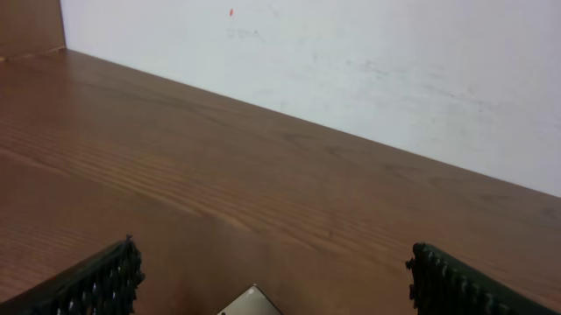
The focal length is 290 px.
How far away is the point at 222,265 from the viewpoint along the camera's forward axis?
0.901ft

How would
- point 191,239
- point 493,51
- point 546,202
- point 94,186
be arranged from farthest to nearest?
point 546,202 > point 493,51 > point 94,186 > point 191,239

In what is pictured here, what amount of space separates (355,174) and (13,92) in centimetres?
55.0

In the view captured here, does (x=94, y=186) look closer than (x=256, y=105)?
Yes

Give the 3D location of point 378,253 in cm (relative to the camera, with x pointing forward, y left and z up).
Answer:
(34.2, -11.5, -11.5)

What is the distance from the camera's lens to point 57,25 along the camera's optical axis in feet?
1.925

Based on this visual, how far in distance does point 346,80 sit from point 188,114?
31.3cm

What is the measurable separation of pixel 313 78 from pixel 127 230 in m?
0.436

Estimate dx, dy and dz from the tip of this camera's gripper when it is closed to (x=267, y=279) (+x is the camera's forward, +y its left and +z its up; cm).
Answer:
(17.9, 1.4, -8.4)

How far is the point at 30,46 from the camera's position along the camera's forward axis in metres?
0.547

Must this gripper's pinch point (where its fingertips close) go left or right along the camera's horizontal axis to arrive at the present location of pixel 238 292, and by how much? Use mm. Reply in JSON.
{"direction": "left", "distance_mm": 39}

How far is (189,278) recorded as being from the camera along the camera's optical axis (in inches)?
10.05

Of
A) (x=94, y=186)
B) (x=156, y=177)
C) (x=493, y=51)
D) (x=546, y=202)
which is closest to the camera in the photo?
(x=94, y=186)

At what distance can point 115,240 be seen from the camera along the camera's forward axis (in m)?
0.267

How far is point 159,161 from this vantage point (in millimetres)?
380

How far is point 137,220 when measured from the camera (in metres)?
0.293

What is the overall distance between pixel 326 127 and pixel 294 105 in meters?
0.084

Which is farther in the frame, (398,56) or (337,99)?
(337,99)

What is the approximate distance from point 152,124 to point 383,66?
1.412 feet

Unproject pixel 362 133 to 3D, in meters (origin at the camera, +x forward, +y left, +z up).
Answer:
(0.621, -0.174, 0.054)

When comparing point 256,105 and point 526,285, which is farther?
point 256,105

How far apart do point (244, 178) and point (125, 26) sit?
17.44 inches

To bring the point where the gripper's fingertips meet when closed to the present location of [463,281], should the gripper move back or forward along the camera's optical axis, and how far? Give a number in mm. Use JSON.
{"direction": "back", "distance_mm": 22}

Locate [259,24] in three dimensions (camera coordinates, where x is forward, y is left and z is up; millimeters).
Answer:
(543, 45, 257)

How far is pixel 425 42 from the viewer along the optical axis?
51.9cm

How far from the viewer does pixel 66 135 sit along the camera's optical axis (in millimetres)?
375

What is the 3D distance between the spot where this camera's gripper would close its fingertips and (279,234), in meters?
0.239
